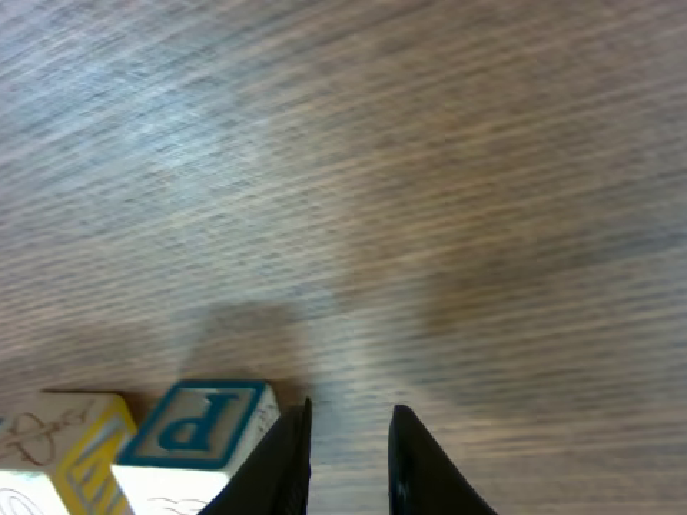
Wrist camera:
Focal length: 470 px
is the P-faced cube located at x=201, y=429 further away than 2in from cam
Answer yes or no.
Yes.
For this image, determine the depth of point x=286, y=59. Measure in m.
0.089m.
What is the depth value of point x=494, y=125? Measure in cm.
8.6cm.
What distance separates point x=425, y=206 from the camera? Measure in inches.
3.8in.
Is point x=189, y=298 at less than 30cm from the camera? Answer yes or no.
Yes.
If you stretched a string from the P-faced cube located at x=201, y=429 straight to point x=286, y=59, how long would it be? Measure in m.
0.086m.
